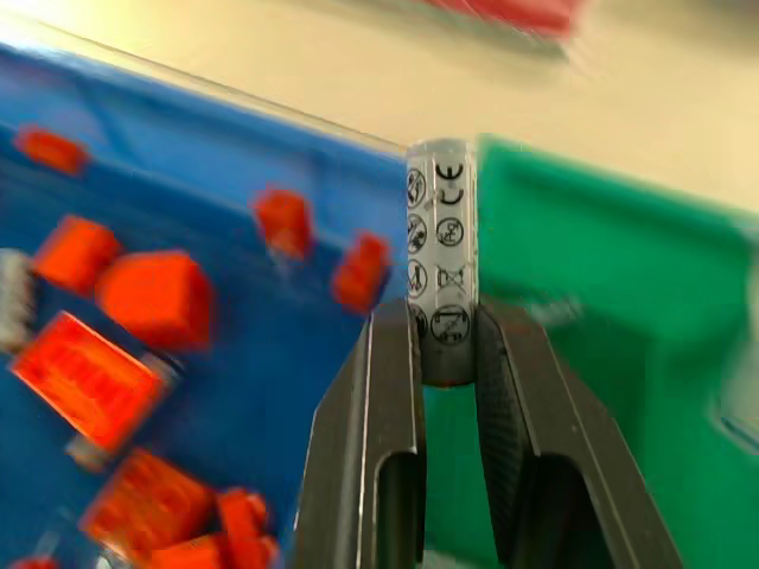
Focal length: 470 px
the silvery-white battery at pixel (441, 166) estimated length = 2 inches
